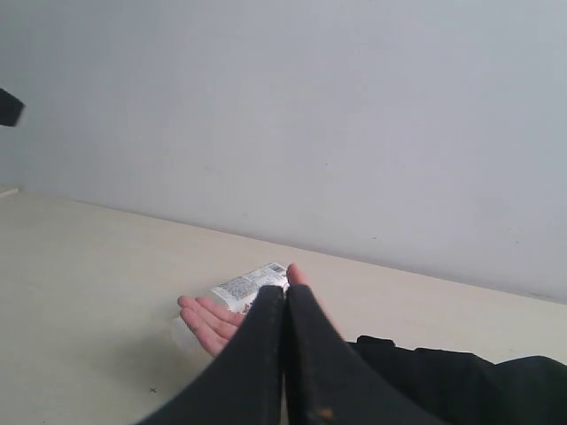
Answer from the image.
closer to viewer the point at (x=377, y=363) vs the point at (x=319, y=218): The point at (x=377, y=363)
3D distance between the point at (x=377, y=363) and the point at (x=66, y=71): 76.0cm
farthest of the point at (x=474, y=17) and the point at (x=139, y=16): The point at (x=139, y=16)
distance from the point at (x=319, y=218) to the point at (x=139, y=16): 45.1cm
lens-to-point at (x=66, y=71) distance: 82.0cm
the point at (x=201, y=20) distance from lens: 69.0cm
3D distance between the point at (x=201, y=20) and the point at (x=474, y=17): 39.6cm
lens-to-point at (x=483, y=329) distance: 60.3cm
